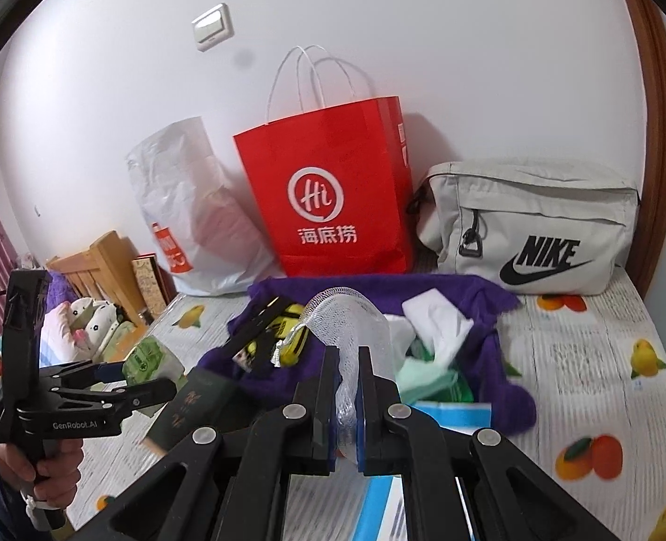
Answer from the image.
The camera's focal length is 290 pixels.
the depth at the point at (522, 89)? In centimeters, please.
Around 31.1 cm
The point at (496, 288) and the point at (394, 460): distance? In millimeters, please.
Around 334 mm
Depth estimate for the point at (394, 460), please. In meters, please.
Around 0.061 m
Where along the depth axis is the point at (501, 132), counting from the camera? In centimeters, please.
Around 36.6 cm
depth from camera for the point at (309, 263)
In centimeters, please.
Around 48.3 cm
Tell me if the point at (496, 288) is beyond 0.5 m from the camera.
Nope
